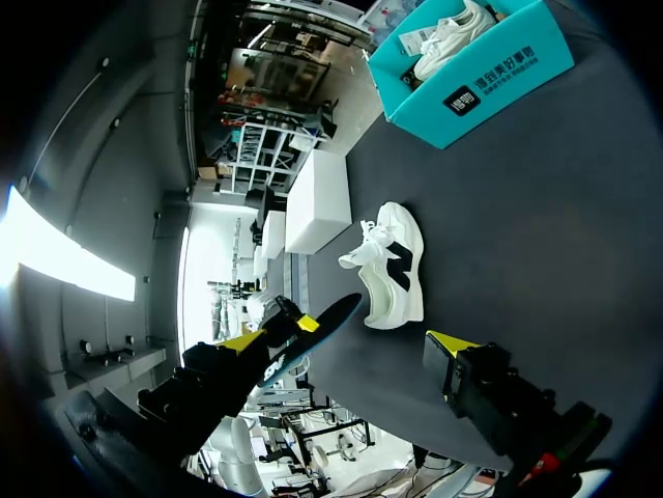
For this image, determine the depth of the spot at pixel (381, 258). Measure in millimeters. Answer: 433
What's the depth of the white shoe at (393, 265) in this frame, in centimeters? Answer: 43.3
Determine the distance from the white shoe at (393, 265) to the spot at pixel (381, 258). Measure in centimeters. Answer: 2.7
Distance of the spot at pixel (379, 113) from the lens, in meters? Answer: 1.966
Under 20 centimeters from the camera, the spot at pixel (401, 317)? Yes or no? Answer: No
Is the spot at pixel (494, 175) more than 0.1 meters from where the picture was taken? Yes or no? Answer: Yes
